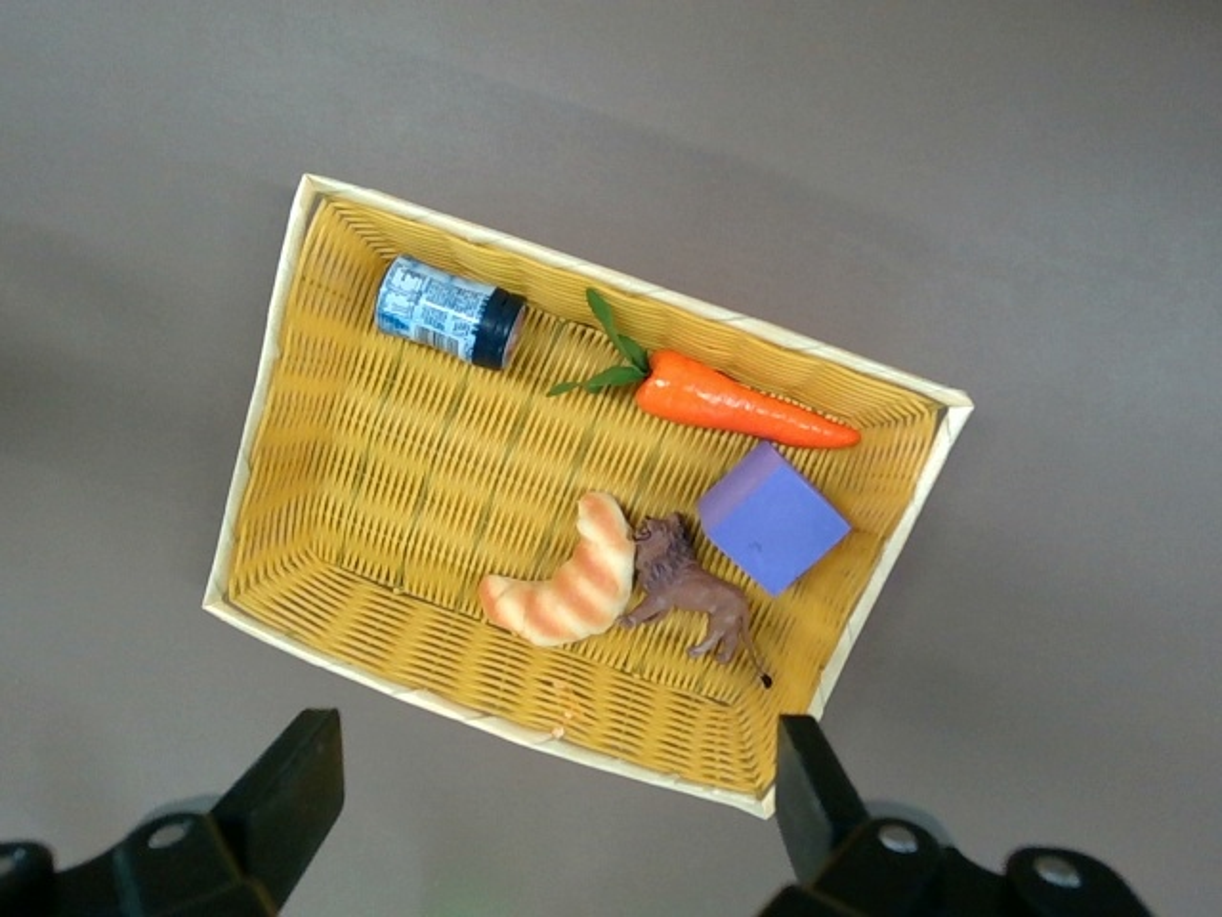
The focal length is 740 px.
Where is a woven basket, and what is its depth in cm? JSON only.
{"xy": [405, 472], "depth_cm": 49.9}
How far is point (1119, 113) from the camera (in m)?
0.429
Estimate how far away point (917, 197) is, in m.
0.445
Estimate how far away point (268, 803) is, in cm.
11.7
